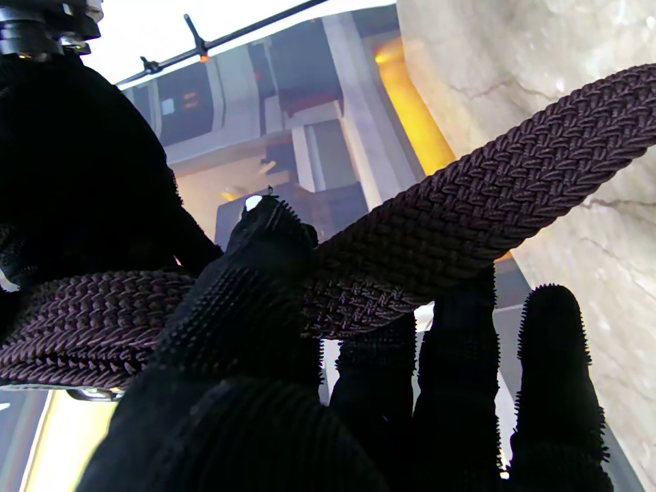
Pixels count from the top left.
Q: Depth ordering question: pixel [528, 50] in front of pixel [61, 67] relative to the camera?
A: no
Q: Distance of pixel [383, 291] from the lens? A rough figure will do.
A: It's about 11 cm away.
Q: Is it more than 40 cm from the camera to pixel [401, 152]?
A: yes
